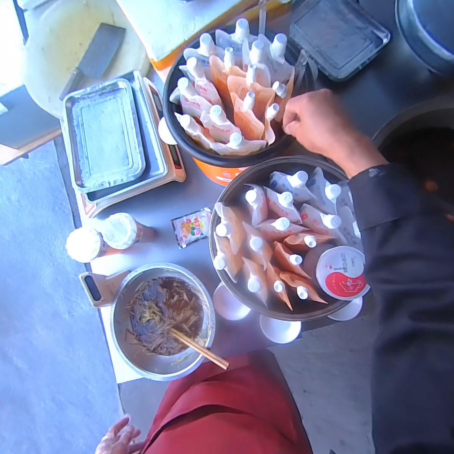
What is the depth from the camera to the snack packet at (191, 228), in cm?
69.5
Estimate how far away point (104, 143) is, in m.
0.637
